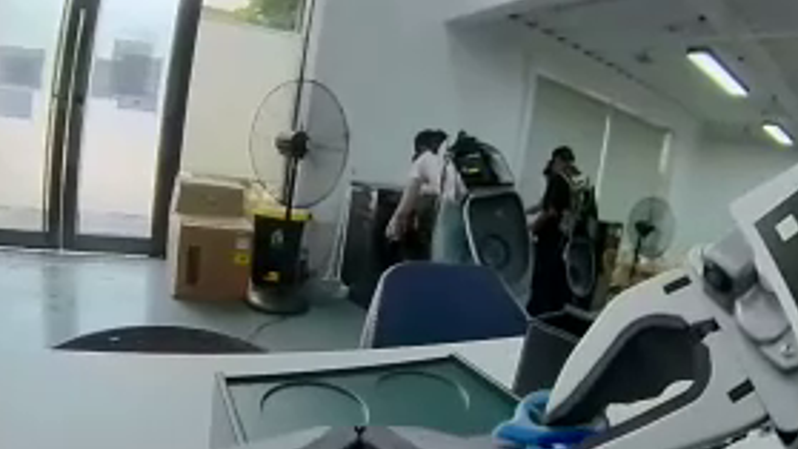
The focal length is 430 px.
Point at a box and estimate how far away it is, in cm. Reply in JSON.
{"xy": [213, 253], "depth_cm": 269.8}
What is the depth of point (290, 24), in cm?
353.8
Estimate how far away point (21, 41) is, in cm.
267.2
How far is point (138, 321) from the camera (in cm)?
224.6
